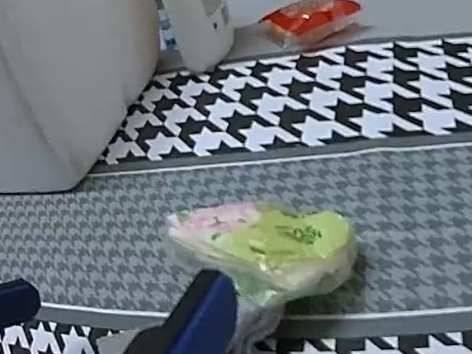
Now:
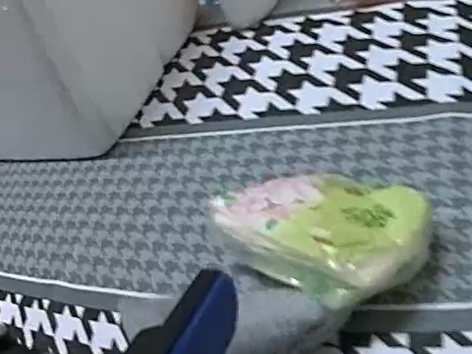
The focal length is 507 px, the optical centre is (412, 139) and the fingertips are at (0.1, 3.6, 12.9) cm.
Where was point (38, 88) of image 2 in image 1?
[14, 128]
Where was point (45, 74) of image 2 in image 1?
[22, 115]
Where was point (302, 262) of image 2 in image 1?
[239, 268]
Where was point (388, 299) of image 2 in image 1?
[318, 308]
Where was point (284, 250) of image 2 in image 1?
[225, 257]
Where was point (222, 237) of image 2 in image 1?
[175, 249]
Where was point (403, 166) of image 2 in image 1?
[336, 195]
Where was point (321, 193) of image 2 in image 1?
[261, 213]
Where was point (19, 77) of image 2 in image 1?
out of view
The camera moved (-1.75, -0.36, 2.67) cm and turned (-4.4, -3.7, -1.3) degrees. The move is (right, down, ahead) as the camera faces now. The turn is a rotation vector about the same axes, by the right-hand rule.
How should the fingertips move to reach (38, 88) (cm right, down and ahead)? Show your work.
In image 1: (14, 128)
Lens distortion: too large to triangulate
Depth by eye ≈ 22.0 cm
Right of the camera ≈ -20.4 cm
Down from the camera ≈ -2.8 cm
From the fingertips = (right, down, depth) - fingertips = (-20.4, -2.8, 22.0) - (0.1, 3.6, 12.9) = (-20.5, -6.4, 9.1) cm
Is that point where the fingertips would close? no
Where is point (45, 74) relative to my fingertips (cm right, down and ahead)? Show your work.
In image 1: (22, 115)
Lens distortion: too large to triangulate
Depth by eye ≈ 21.3 cm
Right of the camera ≈ -19.2 cm
Down from the camera ≈ -3.4 cm
From the fingertips = (right, down, depth) - fingertips = (-19.2, -3.4, 21.3) - (0.1, 3.6, 12.9) = (-19.3, -7.0, 8.4) cm
Is that point where the fingertips would close? no
